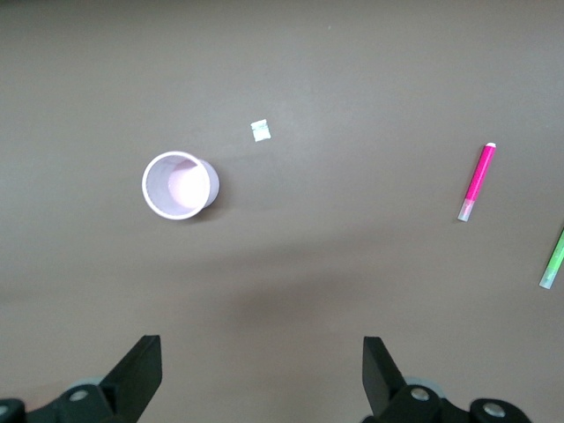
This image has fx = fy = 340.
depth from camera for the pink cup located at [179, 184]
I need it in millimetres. From the lens, the pink cup located at [179, 184] is about 537 millimeters away.
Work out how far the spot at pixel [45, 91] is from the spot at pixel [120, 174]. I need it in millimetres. The spot at pixel [45, 91] and the spot at pixel [120, 174] are 168 millimeters apart.
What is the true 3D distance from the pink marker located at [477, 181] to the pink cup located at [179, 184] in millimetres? As the crow flies, the pink marker located at [477, 181] to the pink cup located at [179, 184] is 475 millimeters.
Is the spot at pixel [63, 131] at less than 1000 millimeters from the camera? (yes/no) yes
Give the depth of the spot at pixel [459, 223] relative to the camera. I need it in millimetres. The distance from the camera to the spot at pixel [459, 223] is 561 millimeters.
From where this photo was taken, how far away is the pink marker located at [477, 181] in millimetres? The pink marker located at [477, 181] is at a depth of 545 millimeters.
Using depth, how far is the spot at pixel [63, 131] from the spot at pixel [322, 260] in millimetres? A straight line from the spot at pixel [63, 131] to the spot at pixel [322, 260] would be 459 millimeters long.
